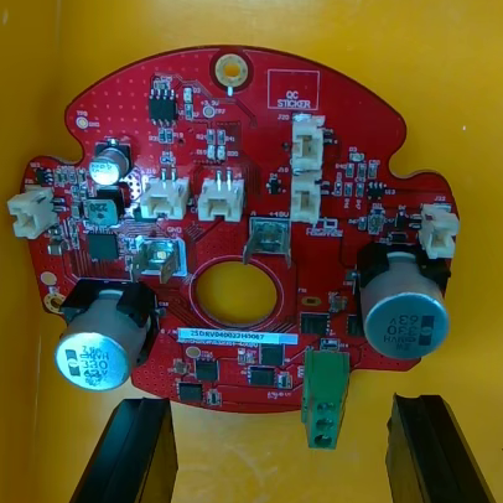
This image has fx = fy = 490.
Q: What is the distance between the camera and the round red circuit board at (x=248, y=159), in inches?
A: The round red circuit board at (x=248, y=159) sits about 3.7 in away.
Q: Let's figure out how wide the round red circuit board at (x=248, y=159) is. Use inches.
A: Somewhere near 3.5 in.
